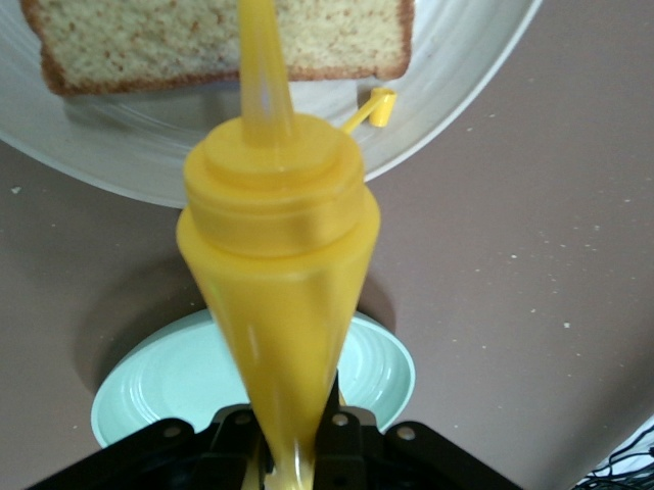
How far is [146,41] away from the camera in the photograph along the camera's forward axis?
0.382 ft

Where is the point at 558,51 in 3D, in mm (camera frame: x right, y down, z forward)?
(100, -85, 171)

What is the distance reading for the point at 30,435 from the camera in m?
0.260

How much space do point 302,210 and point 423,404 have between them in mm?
324

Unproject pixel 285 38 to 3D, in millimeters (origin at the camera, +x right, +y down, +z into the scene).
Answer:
(-14, -66, 125)

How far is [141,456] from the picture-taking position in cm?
10.0

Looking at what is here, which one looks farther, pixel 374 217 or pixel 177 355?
pixel 177 355

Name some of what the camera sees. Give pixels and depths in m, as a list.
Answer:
- small flip cap (381, 106): 0.151 m
- bread slice (337, 37): 0.128 m

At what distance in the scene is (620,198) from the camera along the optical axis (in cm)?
23.7

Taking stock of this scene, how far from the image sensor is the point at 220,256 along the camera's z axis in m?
0.073

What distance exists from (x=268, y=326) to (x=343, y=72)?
9.7 cm

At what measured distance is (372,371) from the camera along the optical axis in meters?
0.279

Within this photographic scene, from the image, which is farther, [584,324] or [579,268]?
[584,324]

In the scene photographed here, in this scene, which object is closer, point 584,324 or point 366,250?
point 366,250

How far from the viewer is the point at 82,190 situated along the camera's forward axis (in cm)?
16.5

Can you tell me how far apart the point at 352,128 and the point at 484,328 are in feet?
0.676

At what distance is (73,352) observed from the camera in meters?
0.220

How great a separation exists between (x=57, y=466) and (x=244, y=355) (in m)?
0.305
